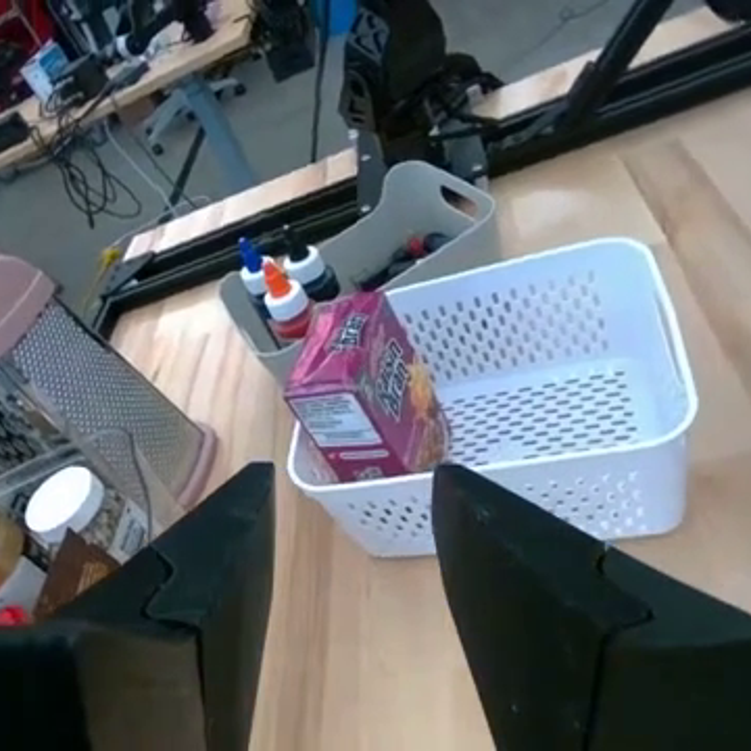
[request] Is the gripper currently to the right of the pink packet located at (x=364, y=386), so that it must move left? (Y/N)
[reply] N
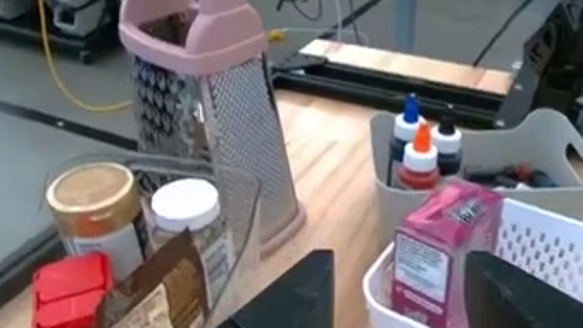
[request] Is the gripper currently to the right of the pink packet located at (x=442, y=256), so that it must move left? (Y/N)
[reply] N
